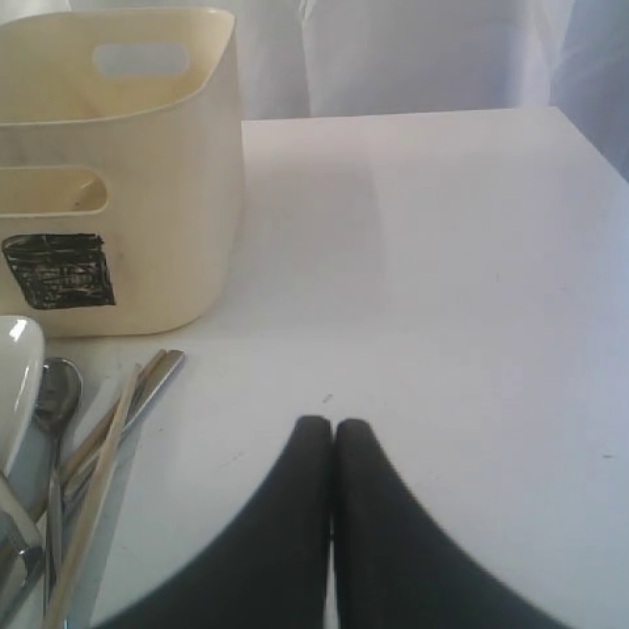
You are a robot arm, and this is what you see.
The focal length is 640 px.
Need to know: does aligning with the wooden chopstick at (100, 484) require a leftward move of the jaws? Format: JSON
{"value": true}
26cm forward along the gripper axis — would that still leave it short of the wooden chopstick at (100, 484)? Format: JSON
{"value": false}
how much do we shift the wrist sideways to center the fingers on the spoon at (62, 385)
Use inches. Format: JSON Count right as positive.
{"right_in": -5.6}
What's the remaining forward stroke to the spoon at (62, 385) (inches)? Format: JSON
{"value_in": 8.3}
